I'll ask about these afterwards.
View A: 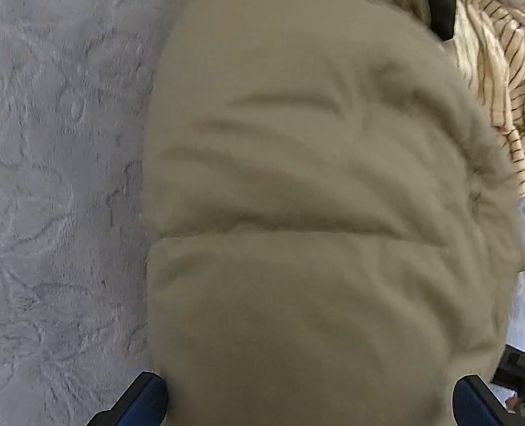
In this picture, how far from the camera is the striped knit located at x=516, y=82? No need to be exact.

44 centimetres

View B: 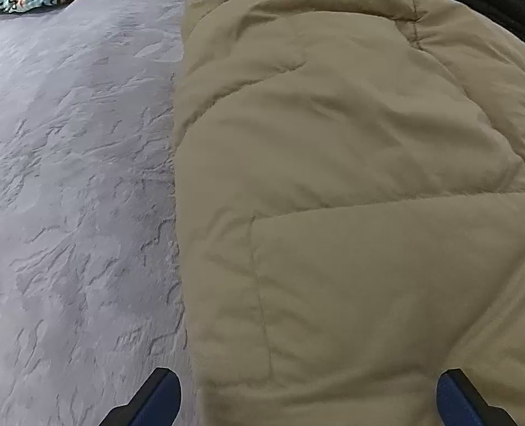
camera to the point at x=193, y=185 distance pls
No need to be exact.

14 centimetres

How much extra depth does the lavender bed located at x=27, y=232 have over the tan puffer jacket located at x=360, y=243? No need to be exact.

12 centimetres

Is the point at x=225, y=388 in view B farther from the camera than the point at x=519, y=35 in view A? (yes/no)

No

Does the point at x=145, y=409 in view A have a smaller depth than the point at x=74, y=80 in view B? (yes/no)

Yes

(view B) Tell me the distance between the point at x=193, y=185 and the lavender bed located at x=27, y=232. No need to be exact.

18 centimetres

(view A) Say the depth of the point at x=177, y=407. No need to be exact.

10 centimetres

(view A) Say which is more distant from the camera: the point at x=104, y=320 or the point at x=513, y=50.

The point at x=513, y=50

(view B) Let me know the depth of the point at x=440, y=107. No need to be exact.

12 centimetres

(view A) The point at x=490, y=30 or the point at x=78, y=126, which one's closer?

The point at x=78, y=126

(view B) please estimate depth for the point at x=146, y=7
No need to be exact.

35 centimetres

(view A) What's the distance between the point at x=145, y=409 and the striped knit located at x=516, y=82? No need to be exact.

65 centimetres

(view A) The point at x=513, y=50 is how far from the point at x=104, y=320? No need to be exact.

65 centimetres

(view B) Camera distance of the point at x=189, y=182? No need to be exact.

14 centimetres

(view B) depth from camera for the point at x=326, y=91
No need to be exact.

13 centimetres

